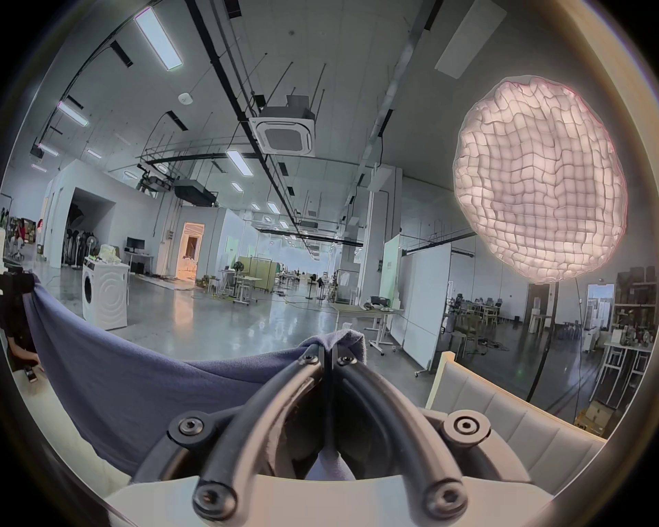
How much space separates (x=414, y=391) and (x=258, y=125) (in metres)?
4.157

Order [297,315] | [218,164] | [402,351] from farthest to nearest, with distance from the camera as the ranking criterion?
[218,164]
[297,315]
[402,351]

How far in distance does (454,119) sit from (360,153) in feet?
9.615

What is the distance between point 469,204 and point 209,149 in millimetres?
6859

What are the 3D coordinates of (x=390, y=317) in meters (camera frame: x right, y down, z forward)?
(1.332, 1.176, 4.024)

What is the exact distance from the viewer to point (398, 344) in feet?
11.160

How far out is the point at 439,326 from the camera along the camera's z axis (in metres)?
2.150

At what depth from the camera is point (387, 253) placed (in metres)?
4.246

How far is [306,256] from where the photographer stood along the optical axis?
23.173ft

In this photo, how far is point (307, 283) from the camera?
6829mm

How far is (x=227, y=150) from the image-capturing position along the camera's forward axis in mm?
3303

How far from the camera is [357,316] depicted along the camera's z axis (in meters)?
2.926

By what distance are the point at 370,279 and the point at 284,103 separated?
5412 mm

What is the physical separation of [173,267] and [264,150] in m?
5.664

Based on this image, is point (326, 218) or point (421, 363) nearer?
point (421, 363)

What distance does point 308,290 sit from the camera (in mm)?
6810

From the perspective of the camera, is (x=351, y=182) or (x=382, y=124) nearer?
(x=382, y=124)

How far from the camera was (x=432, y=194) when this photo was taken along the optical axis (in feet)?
20.639

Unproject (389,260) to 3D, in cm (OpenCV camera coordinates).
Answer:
(127.5, -6.6, 402.0)

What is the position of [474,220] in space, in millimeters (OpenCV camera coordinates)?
(667, -201, 727)

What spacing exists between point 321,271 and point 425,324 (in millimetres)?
4803

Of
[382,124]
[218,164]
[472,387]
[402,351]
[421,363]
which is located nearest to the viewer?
[472,387]
